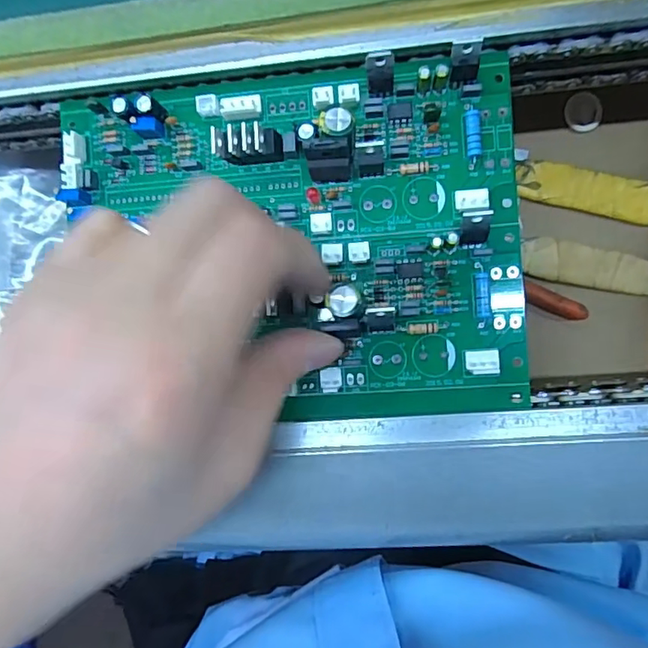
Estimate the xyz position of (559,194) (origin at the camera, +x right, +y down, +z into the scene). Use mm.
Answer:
(127, -69, 286)

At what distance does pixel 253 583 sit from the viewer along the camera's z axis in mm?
307

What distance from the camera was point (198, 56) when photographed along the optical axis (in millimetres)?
206

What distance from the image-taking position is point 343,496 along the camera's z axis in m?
0.194

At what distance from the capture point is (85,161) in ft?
0.708

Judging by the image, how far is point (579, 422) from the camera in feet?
0.623

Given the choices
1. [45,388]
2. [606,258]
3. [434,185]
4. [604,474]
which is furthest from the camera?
[606,258]

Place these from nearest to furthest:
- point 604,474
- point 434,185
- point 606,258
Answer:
point 604,474 → point 434,185 → point 606,258

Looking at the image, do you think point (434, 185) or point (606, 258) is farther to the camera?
point (606, 258)

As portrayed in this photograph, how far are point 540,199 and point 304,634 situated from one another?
0.240 meters

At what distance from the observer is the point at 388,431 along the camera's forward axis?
0.648 feet

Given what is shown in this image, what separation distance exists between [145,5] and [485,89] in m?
0.132

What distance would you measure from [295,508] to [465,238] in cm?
11.7

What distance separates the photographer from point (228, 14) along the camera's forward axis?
193mm

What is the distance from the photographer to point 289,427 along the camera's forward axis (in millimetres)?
199

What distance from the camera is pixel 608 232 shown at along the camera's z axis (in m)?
0.289

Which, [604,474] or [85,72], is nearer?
[604,474]

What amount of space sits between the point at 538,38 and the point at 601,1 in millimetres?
22

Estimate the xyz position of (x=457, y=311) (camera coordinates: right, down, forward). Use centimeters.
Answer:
(5.1, -0.5, 20.1)

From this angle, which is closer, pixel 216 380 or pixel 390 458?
pixel 216 380

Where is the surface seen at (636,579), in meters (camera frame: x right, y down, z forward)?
(0.175, 0.143, 0.298)

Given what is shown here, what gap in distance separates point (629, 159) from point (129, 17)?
260 mm

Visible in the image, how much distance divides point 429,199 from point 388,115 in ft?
0.116
